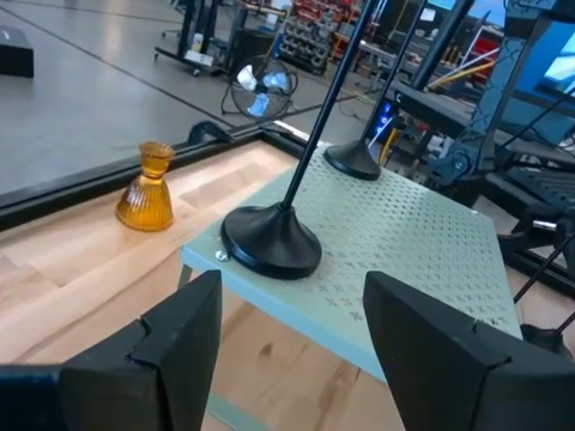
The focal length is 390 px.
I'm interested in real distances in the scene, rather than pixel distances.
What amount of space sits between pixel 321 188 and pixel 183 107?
276.1 cm

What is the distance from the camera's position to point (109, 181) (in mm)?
448

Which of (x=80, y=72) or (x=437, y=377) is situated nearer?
(x=437, y=377)

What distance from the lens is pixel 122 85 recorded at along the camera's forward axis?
9.567ft

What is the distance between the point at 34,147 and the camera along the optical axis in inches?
78.33

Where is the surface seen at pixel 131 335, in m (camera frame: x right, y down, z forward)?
(-0.027, 0.021, 0.065)

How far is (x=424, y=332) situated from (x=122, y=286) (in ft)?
1.014

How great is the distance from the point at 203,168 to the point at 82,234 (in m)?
0.219

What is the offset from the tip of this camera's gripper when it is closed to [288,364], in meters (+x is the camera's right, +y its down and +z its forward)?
(-0.002, 0.112, 0.234)

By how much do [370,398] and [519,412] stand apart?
31.7 centimetres

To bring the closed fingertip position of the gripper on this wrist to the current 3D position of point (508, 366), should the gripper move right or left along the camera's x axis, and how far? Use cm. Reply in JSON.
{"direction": "right", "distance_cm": 3.1}

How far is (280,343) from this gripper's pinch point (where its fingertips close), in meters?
0.269

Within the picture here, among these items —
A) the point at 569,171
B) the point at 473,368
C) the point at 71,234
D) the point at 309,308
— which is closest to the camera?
the point at 473,368

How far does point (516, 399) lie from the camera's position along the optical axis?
0.178 ft

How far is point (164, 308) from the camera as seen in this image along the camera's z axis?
0.078 metres

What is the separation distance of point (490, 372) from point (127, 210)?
0.415m

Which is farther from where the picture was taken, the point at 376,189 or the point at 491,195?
the point at 491,195

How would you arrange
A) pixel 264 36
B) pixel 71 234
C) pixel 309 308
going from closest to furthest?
1. pixel 309 308
2. pixel 71 234
3. pixel 264 36

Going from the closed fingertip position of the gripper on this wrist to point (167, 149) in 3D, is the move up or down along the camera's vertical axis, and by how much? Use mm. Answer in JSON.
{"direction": "up", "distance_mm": 95}

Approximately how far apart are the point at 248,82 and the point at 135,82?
3.177 ft

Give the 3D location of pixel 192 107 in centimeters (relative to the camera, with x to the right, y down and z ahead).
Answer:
(-73.4, -83.1, 293.1)

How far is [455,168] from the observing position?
0.697 meters

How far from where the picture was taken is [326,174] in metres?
0.411

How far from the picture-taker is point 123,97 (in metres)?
2.756

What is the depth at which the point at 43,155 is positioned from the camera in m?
1.965

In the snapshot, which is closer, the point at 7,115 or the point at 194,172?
the point at 194,172

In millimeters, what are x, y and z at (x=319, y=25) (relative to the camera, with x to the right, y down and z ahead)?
(299, -1837, 3783)
